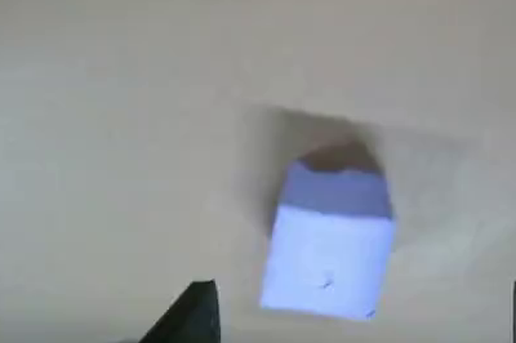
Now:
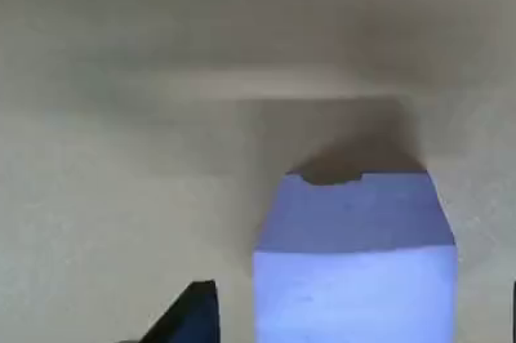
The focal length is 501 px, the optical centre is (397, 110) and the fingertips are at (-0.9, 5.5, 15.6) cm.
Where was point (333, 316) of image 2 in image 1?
[316, 254]
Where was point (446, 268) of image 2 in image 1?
[387, 235]
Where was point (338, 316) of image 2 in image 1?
[319, 255]
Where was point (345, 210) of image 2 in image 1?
[330, 192]
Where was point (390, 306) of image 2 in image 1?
[348, 252]
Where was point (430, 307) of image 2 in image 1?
[371, 256]
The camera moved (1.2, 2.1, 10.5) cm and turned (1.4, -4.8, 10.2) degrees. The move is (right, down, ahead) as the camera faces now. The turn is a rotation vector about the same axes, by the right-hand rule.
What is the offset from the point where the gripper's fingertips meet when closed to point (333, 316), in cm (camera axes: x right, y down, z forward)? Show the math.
Same point in image 1: (316, 254)
Lens distortion: small
Corrected for the turn = (316, 254) rotated by (-1.4, 4.8, -10.2) degrees = (386, 274)
Disparity in x = 386 − 333 = 53 px
Pixels from centre = 386 − 397 = -11 px
Depth = (focal length × move right − pixels from centre × move ahead) ÷ disparity = (501 × 1.2 − (-11) × 10.5) ÷ 53 = (601.2 − (-115.5)) ÷ 53 = 716.7 ÷ 53 = 13.5 cm
Right of the camera = (x − centre x) × depth ÷ focal length = (333 − 397) × 13.5 ÷ 501 = -1.7 cm
Down from the camera = (y − centre y) × depth ÷ focal length = (316 − 110) × 13.5 ÷ 501 = 5.6 cm
Offset = (right, down, depth) − fingertips = (-1.7, 5.6, 13.5) − (-0.9, 5.5, 15.6) = (-0.8, 0.1, -2.1) cm
Between the fingers? yes
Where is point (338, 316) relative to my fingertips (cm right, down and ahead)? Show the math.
Same point in image 1: (319, 255)
Lens distortion: small
Corrected for the turn = (319, 255) rotated by (-1.4, 4.8, -10.2) degrees = (389, 275)
Disparity in x = 389 − 338 = 51 px
Pixels from centre = 389 − 397 = -8 px
Depth = (focal length × move right − pixels from centre × move ahead) ÷ disparity = (501 × 1.2 − (-8) × 10.5) ÷ 51 = (601.2 − (-84)) ÷ 51 = 685.2 ÷ 51 = 13.4 cm
Right of the camera = (x − centre x) × depth ÷ focal length = (338 − 397) × 13.4 ÷ 501 = -1.6 cm
Down from the camera = (y − centre y) × depth ÷ focal length = (316 − 110) × 13.4 ÷ 501 = 5.5 cm
Offset = (right, down, depth) − fingertips = (-1.6, 5.5, 13.4) − (-0.9, 5.5, 15.6) = (-0.7, 0.0, -2.2) cm
Between the fingers? yes
